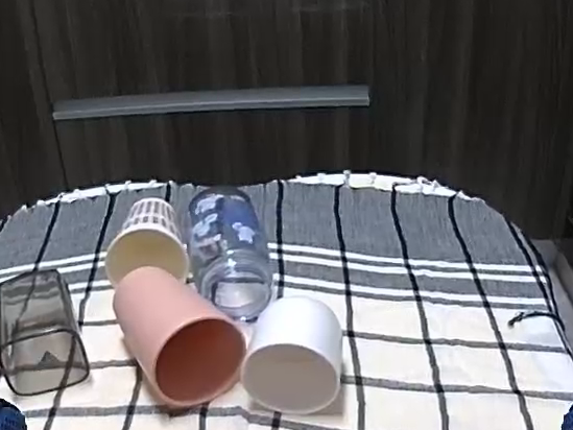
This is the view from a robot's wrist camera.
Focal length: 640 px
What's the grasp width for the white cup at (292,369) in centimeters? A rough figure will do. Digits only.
6

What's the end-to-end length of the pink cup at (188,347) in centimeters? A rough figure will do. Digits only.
11

